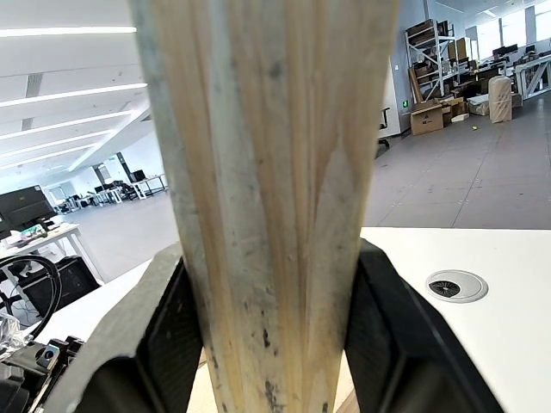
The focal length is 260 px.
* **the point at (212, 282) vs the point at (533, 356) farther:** point at (533, 356)
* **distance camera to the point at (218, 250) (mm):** 61
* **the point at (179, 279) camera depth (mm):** 65
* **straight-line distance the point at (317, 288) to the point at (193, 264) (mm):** 31
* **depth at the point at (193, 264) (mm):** 65
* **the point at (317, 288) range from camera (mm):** 63
